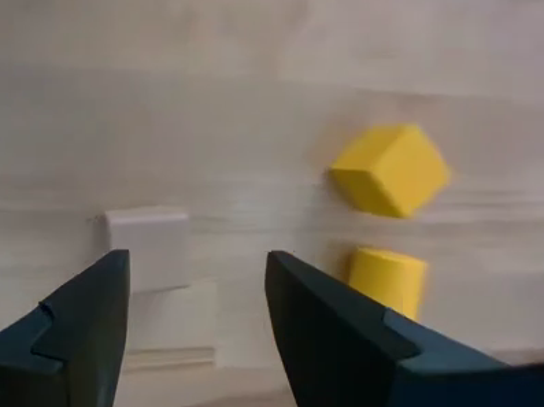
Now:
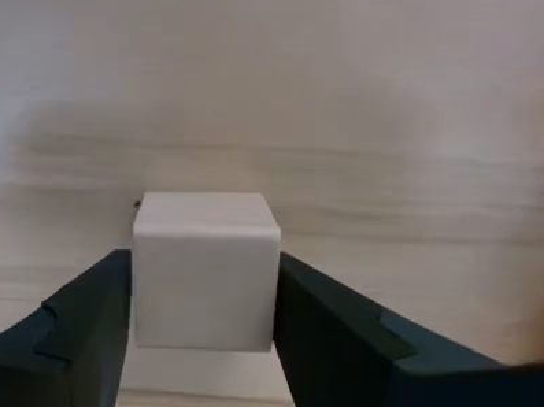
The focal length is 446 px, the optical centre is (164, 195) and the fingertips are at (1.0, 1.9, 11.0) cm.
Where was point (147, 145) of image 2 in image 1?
[100, 182]
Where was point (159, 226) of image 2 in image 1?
[128, 219]
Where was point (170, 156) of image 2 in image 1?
[114, 188]
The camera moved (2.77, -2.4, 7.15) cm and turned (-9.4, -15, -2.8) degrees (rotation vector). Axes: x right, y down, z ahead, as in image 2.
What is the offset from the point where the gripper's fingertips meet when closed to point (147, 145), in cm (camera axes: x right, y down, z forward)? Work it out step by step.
In image 1: (100, 182)
Lens distortion: small
Without the rotation = (100, 182) rotated by (9.4, 15, 2.8) degrees = (220, 107)
Parallax in x = 220 - 147 = 73 px
Pixels from centre = 220 - 164 = 56 px
Depth = (focal length * move right - pixels from centre * move ahead) / parallax = (446 * 2.77 - 56 * 7.15) / 73 = (1235.42 - 400.4) / 73 = 835.02 / 73 = 11.4 cm
Right of the camera = (x - centre x) * depth / focal length = (147 - 164) * 11.4 / 446 = -0.4 cm
Down from the camera = (y - centre y) * depth / focal length = (145 - 195) * 11.4 / 446 = -1.3 cm
Offset = (right, down, depth) - fingertips = (-0.4, -1.3, 11.4) - (1.0, 1.9, 11.0) = (-1.4, -3.2, 0.4) cm
Would the fingertips close on that exact spot? no
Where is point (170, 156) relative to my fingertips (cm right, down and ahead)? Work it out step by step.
In image 1: (114, 188)
Lens distortion: small
Without the rotation = (114, 188) rotated by (9.4, 15, 2.8) degrees = (234, 114)
Parallax in x = 234 - 170 = 64 px
Pixels from centre = 234 - 164 = 70 px
Depth = (focal length * move right - pixels from centre * move ahead) / parallax = (446 * 2.77 - 70 * 7.15) / 64 = (1235.42 - 500.5) / 64 = 734.92 / 64 = 11.5 cm
Right of the camera = (x - centre x) * depth / focal length = (170 - 164) * 11.5 / 446 = 0.2 cm
Down from the camera = (y - centre y) * depth / focal length = (156 - 195) * 11.5 / 446 = -1.0 cm
Offset = (right, down, depth) - fingertips = (0.2, -1.0, 11.5) - (1.0, 1.9, 11.0) = (-0.8, -2.9, 0.5) cm
Would the fingertips close on that exact spot? no
